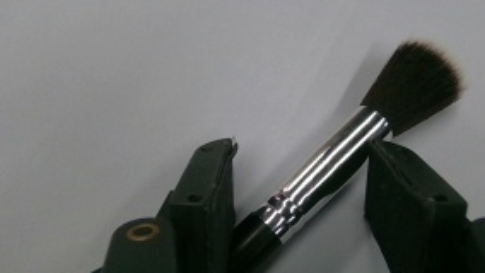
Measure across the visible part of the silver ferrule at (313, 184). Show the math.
Actual span ≈ 4.1 cm
Endpoints: (270, 227), (381, 118)
Span in pixels = √((381 − 270)² + (227 − 118)²) = 156 px
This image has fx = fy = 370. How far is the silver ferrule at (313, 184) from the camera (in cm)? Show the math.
Distance from the camera = focal length × actual span / span in pixels = 370 × 4.1 / 156 = 9.7 cm
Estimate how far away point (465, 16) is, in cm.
13.8
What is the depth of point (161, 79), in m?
0.125
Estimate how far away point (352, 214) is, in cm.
10.9
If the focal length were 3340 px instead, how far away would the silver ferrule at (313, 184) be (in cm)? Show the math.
Distance from the camera = focal length × actual span / span in pixels = 3340 × 4.1 / 156 = 87.8 cm
